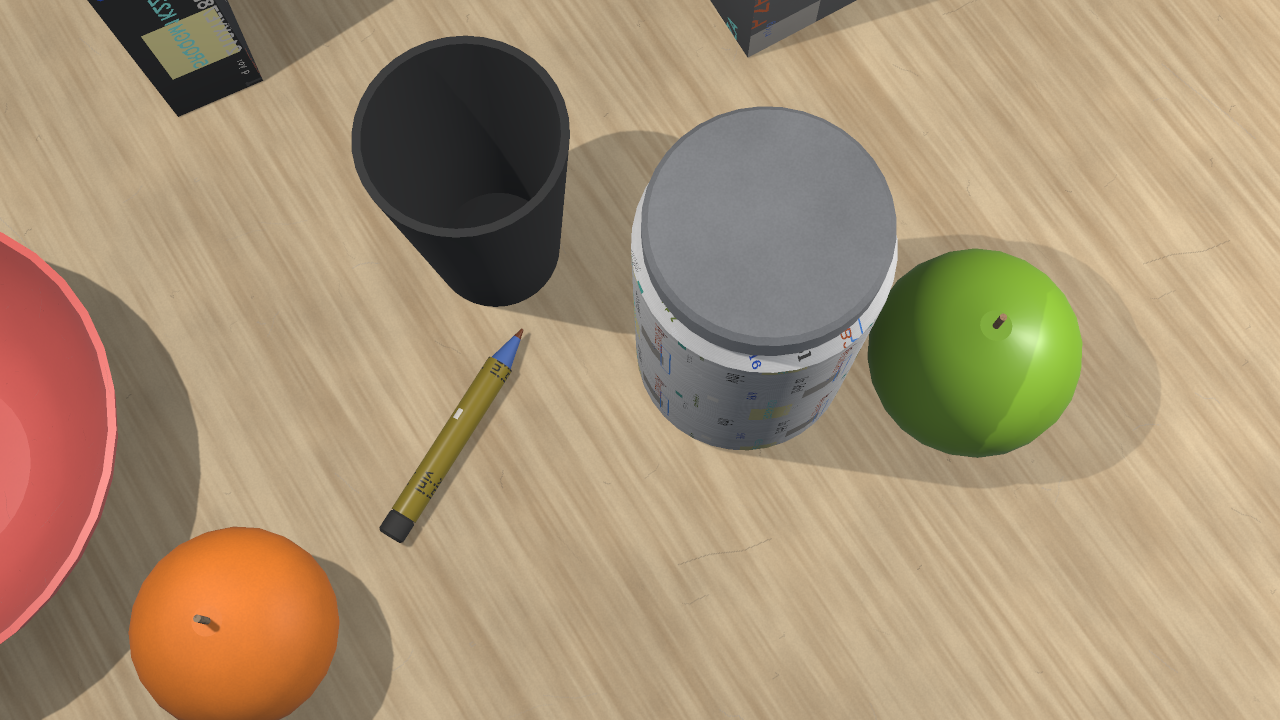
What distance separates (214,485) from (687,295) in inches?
9.22

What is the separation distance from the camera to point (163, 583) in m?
0.462

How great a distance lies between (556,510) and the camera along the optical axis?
528 millimetres

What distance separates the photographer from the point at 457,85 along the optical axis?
19.02 inches

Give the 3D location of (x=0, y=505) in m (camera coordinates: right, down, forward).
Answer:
(-0.248, 0.056, 0.527)

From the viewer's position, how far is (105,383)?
487 millimetres

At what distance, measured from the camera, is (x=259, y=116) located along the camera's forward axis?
574mm

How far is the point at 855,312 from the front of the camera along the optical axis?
0.399m

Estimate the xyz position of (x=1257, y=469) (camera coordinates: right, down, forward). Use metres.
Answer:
(0.240, 0.043, 0.529)

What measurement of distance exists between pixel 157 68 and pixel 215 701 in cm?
24.8

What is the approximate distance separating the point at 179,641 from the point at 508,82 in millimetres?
220

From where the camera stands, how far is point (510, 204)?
0.557m

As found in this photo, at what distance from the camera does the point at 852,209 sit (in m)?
0.406

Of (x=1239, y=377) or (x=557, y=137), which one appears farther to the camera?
(x=1239, y=377)

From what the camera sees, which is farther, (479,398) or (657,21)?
(657,21)

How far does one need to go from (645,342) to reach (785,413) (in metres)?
0.055
